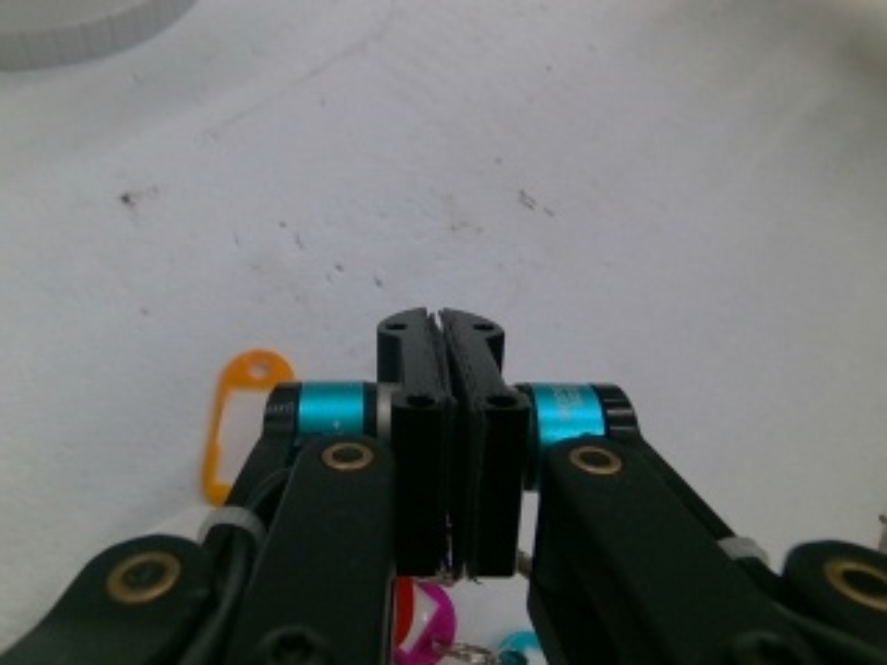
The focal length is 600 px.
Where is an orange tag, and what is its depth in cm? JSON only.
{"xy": [256, 369], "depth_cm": 18.1}
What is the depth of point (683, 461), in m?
0.20
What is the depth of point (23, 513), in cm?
15.3
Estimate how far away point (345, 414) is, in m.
0.09
